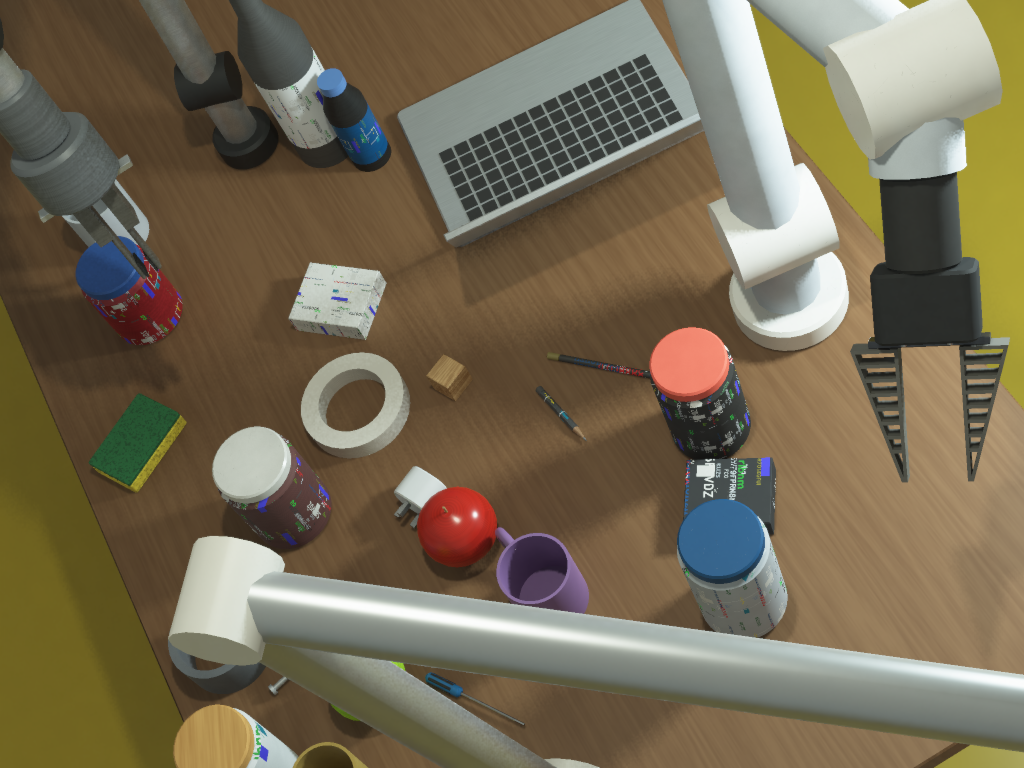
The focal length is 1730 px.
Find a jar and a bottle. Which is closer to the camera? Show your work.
Jar: at (699, 394), depth: about 161.1 cm
Bottle: at (353, 122), depth: about 194.7 cm
Depths: 161.1 < 194.7
Closer: jar
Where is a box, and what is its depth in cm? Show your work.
Location: (733, 484)
Endpoints: (685, 493), (774, 496)
Apparent size = sqrt((774 - 685)^2 + (496 - 493)^2) = 89 px
True size: about 8.6 cm
Depth = focal length * true size / apparent size = 1730 * 8.6 / 89 = 167.2 cm
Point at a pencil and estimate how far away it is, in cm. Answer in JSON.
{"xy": [559, 411], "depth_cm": 179.4}
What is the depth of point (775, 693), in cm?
101.0
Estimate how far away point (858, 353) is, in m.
1.326
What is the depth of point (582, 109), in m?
1.971
